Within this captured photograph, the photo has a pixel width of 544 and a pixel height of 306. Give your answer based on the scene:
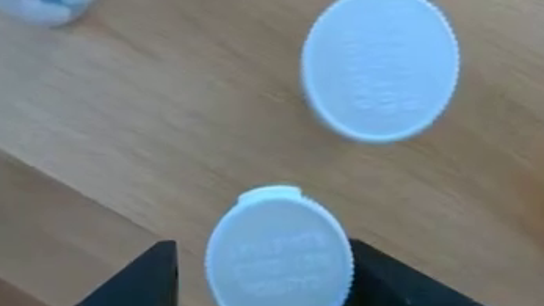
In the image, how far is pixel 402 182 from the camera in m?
0.15

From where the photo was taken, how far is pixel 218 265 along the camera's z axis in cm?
8.5

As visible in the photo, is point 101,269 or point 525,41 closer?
point 525,41

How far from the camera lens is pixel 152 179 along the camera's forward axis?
153 mm

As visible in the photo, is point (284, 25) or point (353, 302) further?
point (284, 25)

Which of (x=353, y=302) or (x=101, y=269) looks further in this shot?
(x=101, y=269)

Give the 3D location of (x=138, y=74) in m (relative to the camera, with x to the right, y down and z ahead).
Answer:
(-0.041, -0.024, 0.152)

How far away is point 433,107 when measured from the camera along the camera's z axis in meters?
0.09

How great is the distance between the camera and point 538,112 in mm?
150

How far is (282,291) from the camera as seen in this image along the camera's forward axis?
0.278 ft

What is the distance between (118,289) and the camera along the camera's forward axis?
77mm

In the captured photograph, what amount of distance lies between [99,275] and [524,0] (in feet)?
0.86

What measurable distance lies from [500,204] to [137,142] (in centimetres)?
10.7

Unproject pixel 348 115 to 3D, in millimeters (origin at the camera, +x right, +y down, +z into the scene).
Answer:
(13, -6, 88)

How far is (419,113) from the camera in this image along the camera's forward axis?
88 mm

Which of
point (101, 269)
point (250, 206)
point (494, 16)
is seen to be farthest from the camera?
point (101, 269)

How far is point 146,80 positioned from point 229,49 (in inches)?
1.05

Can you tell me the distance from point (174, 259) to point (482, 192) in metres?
0.10

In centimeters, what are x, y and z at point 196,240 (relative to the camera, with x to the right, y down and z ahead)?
(-2.3, 2.7, 15.3)

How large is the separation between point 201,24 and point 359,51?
0.07m

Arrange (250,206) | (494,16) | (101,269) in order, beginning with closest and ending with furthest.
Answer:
(250,206)
(494,16)
(101,269)

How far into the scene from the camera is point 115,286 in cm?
7.9
